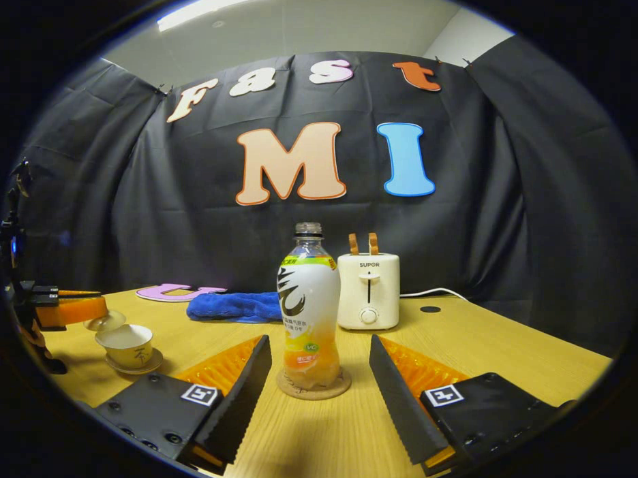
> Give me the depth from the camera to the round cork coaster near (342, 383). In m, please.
From where the picture was taken, the round cork coaster near (342, 383) is about 0.211 meters away.
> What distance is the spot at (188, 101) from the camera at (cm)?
In this image, the depth of the spot at (188, 101) is roughly 79.5 centimeters.
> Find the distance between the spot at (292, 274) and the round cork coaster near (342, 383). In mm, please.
The segment joining the spot at (292, 274) and the round cork coaster near (342, 383) has a length of 170 millimeters.
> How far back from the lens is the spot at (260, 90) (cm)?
Measured from the camera, the spot at (260, 90) is 72.3 centimeters away.
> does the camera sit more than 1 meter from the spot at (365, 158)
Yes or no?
No
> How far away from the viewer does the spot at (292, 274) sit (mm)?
The range from the camera to the spot at (292, 274) is 200 millimeters.
